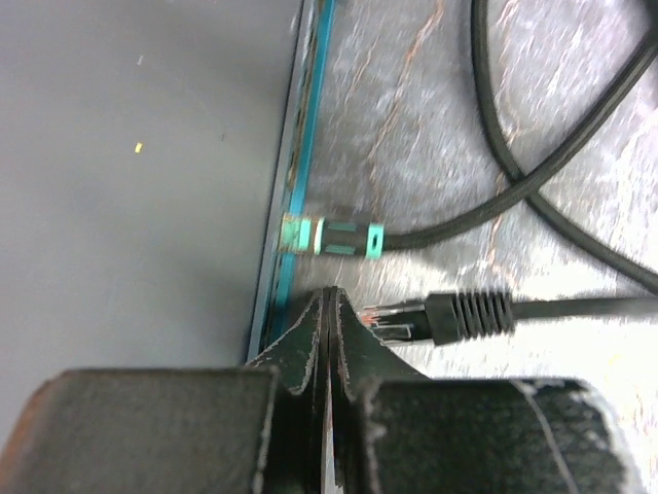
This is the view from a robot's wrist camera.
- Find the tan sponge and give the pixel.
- I can't tell, because I don't see any tan sponge.
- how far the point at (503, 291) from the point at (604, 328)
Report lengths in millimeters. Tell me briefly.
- From the point at (503, 291) to the point at (604, 328) it is 41mm.
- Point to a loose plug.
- (406, 318)
